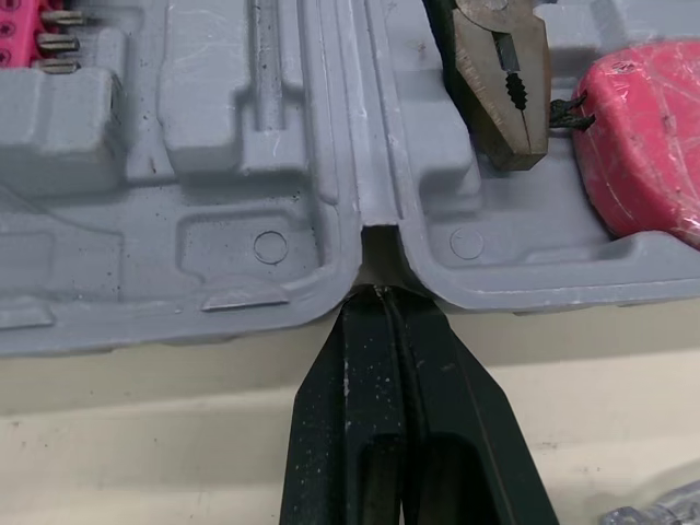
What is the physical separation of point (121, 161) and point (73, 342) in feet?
0.144

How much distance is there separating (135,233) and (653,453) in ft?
0.427

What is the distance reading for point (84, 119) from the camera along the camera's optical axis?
0.090 meters

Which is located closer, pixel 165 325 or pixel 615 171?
pixel 165 325

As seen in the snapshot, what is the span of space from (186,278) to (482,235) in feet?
0.232

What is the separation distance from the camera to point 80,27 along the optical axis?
10.5 centimetres

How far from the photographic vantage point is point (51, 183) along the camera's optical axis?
3.62 inches

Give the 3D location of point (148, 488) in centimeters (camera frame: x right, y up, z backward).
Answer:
(-4.3, -4.7, -9.0)

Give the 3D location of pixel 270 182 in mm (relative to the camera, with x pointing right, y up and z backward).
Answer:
(-19, 19, -98)

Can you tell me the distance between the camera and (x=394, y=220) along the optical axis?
0.086 meters

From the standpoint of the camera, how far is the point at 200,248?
0.098 metres

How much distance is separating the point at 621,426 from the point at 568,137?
0.074 m

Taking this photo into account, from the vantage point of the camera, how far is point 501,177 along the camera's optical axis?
11.0 centimetres

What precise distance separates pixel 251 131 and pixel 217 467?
0.245 feet

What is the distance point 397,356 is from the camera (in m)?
0.072

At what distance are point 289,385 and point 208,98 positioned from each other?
0.066 m

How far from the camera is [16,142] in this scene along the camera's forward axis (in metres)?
0.086

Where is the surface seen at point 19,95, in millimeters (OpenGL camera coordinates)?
(-70, 36, -90)

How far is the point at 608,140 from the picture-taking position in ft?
0.325

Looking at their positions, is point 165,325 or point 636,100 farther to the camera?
point 636,100
